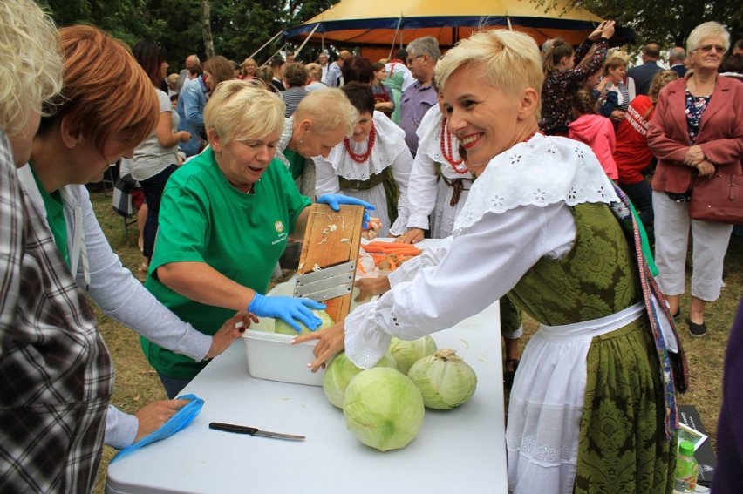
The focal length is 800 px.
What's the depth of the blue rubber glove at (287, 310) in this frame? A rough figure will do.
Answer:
2.0 m
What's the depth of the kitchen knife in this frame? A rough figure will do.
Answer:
1.8 m
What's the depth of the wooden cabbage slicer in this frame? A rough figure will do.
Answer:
2.3 m
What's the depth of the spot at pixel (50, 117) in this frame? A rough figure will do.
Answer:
1.6 m
